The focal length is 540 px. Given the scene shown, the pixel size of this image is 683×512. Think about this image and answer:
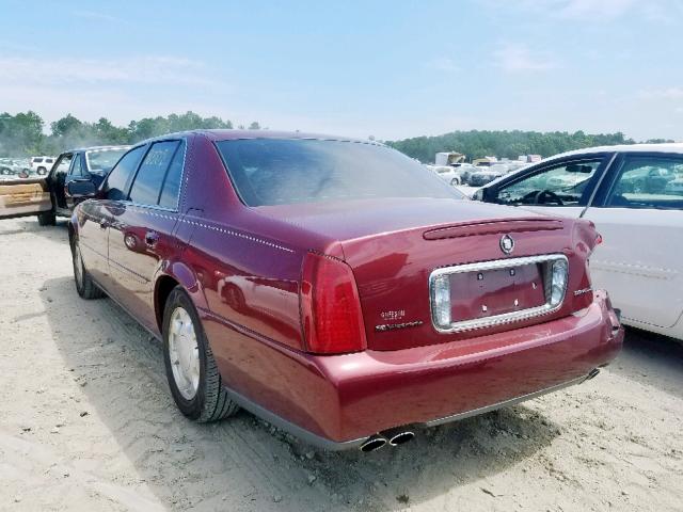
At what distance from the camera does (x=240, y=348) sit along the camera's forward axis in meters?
2.24

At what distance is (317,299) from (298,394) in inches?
14.1

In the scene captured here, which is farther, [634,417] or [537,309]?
[634,417]

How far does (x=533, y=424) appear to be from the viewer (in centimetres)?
288

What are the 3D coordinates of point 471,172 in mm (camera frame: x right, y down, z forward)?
(9944, -6425, 41281)

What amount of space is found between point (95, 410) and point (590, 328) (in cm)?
264

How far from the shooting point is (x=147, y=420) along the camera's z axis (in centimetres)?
291

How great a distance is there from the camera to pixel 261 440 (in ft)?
8.88

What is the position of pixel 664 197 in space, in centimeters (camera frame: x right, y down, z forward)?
(227, -41, 378)

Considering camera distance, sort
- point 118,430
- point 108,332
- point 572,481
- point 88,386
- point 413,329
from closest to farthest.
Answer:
point 413,329 → point 572,481 → point 118,430 → point 88,386 → point 108,332

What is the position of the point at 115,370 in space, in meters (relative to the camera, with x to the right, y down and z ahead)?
(-1.50, 0.76, 3.59)

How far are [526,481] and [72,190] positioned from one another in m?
3.94

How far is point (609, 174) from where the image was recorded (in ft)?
13.4

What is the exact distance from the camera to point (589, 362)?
240cm

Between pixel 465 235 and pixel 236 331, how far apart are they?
1012mm

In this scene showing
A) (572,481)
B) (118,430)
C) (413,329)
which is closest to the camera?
(413,329)

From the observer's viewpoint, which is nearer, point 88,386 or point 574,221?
point 574,221

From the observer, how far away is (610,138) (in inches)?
3044

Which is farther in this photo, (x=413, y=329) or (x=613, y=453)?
(x=613, y=453)

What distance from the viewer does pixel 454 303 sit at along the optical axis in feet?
6.71

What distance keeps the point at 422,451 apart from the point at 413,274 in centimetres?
109

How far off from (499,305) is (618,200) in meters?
2.42

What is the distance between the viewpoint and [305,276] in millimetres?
1889
